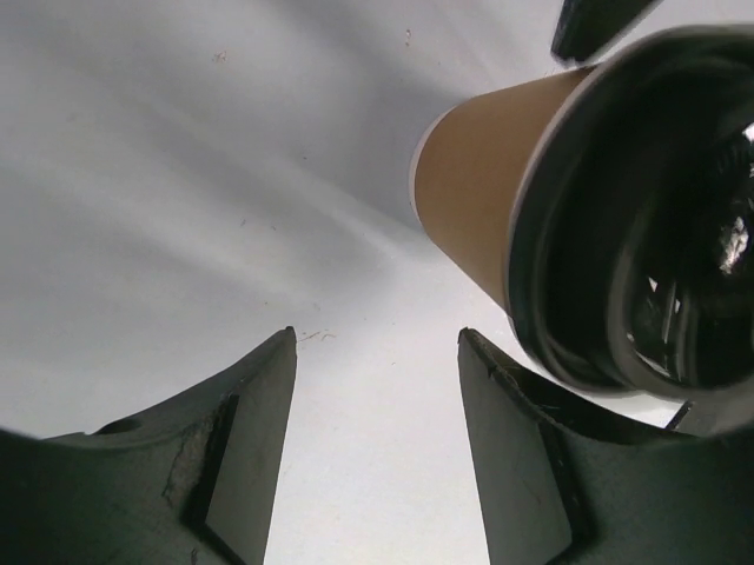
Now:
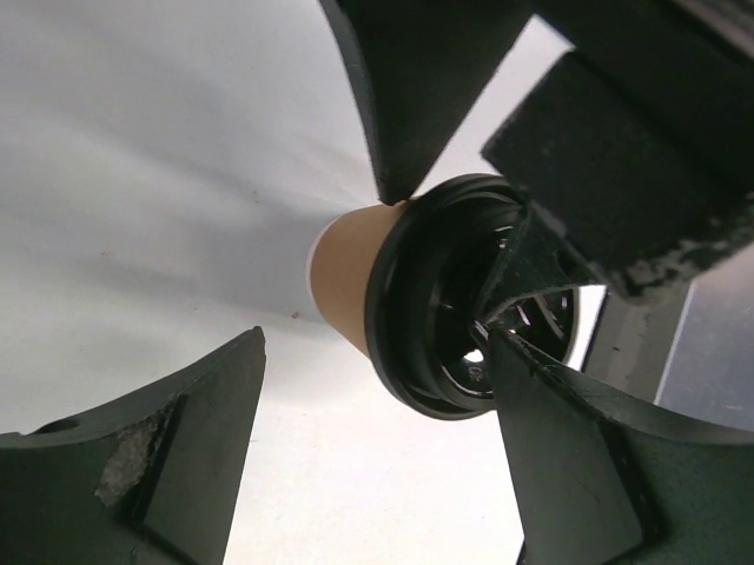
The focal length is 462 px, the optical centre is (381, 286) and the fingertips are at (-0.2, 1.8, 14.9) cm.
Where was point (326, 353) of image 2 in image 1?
[422, 273]
